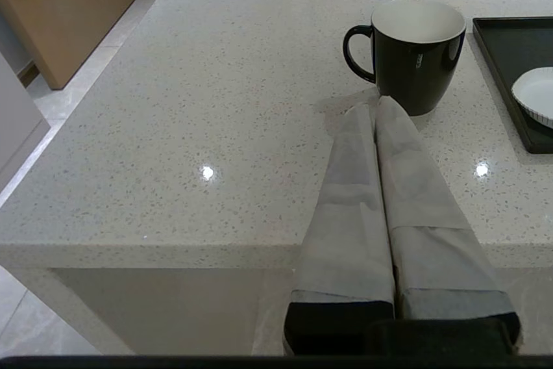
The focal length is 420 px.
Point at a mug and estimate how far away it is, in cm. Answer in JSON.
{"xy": [415, 54], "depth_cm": 38.3}
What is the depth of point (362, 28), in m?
0.425
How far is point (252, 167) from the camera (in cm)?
40.2
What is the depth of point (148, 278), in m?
0.436
